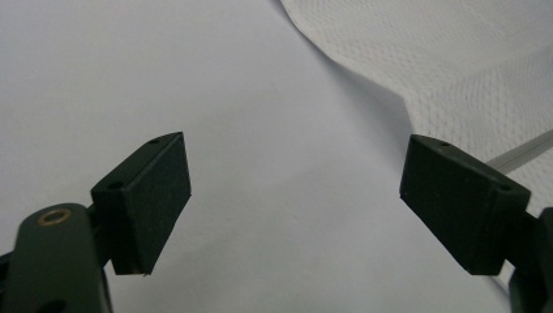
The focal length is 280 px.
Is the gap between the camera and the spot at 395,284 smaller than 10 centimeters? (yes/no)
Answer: No
